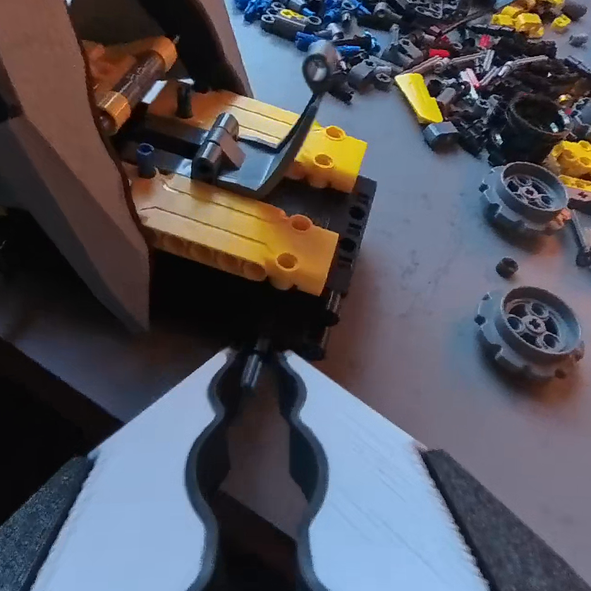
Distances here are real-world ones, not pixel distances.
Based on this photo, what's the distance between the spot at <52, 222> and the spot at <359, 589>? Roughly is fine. 4 inches
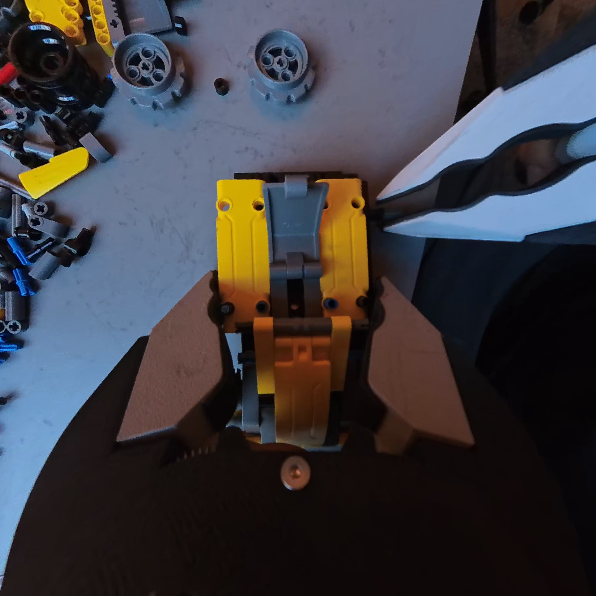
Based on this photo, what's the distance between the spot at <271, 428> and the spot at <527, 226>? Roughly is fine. 6 inches
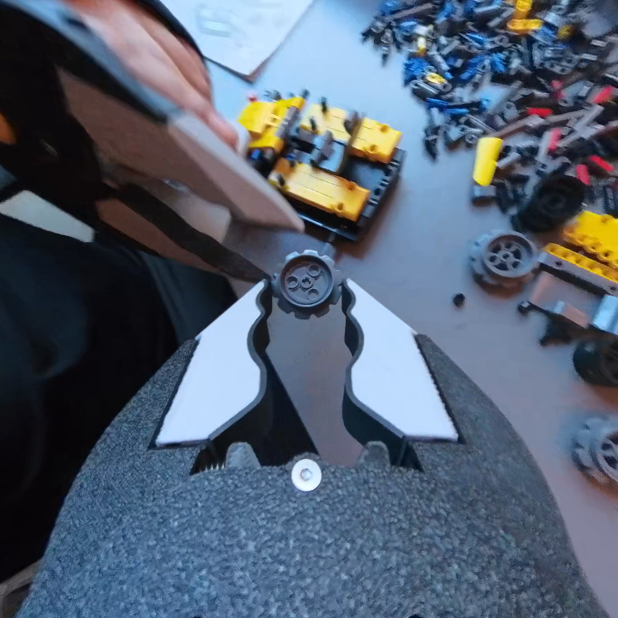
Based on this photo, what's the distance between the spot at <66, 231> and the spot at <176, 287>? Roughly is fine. 8 inches
